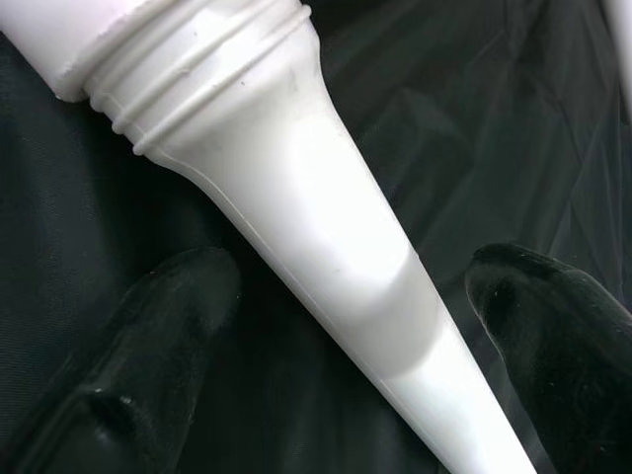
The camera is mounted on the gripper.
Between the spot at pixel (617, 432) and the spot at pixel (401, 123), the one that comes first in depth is the spot at pixel (617, 432).
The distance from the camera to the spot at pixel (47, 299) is 9 centimeters.
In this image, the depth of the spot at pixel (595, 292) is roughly 7 centimeters.
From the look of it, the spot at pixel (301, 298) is 11 centimeters from the camera.
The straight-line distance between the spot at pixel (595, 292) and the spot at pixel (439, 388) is 8 centimeters.
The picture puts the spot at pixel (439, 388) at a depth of 13 centimeters.
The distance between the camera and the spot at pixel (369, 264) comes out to 10 centimeters.
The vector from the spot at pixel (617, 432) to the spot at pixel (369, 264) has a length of 6 centimeters.
